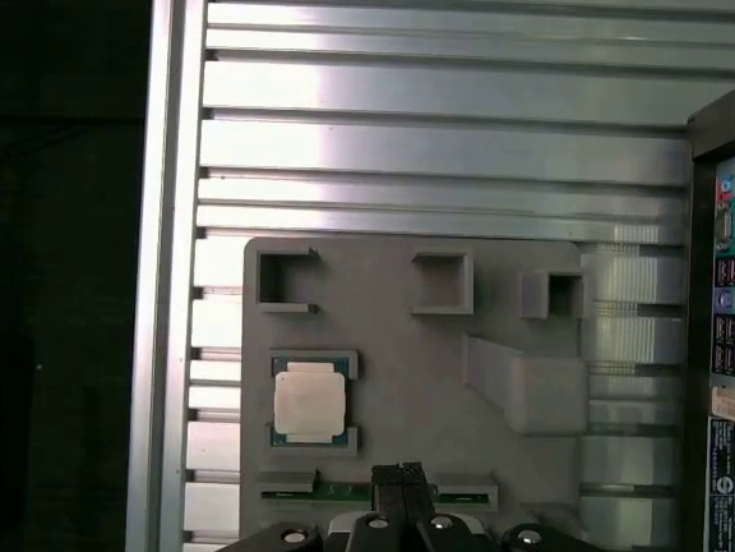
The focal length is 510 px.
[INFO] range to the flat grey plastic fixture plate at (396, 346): 324 millimetres
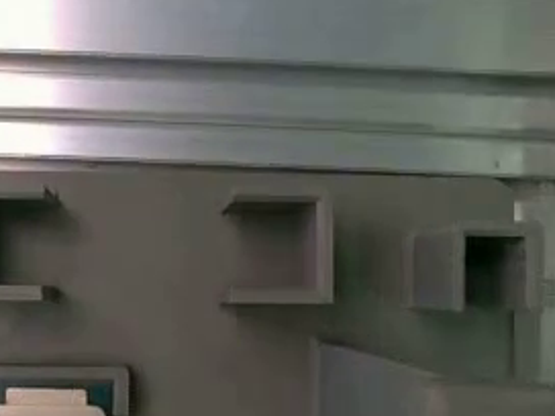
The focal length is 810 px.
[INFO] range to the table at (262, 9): 318 millimetres
